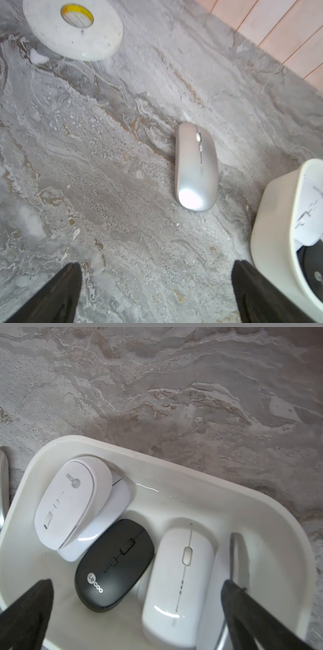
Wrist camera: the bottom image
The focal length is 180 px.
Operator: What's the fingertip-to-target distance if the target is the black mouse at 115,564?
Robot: 93mm.
